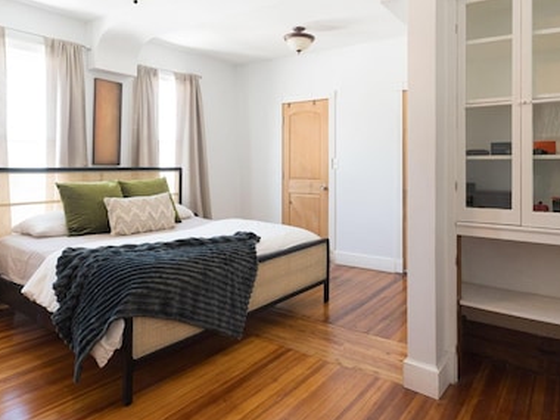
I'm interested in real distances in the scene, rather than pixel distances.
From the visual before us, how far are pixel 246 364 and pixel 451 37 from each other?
2213 mm

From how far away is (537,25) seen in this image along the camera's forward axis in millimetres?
1993

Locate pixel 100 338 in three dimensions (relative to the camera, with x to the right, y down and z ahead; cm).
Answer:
(-89, 64, 210)

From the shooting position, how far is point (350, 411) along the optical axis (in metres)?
2.04

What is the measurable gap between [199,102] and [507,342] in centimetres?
418

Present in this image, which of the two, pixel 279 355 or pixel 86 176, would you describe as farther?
pixel 86 176

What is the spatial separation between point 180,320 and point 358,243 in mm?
2942

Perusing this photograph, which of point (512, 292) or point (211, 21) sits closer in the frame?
point (512, 292)

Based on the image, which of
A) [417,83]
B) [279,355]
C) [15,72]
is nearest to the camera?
[417,83]

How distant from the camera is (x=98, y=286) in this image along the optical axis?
2167 mm

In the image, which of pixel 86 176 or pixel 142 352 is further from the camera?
pixel 86 176

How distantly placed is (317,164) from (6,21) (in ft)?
11.3

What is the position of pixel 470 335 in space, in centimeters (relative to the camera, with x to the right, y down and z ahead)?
(120, 78, 254)

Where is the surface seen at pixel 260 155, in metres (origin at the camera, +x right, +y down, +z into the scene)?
(-0.27, -0.78, 5.77)

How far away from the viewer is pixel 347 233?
4945 mm

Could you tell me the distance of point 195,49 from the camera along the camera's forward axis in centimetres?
502

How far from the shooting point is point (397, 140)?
14.6 feet

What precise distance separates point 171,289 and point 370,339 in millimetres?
1430

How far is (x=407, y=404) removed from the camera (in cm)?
208

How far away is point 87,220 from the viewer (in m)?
3.41

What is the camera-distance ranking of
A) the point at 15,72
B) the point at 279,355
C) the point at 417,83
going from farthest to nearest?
the point at 15,72 → the point at 279,355 → the point at 417,83

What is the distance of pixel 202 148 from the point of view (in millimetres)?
5156

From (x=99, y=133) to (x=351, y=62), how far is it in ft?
9.53
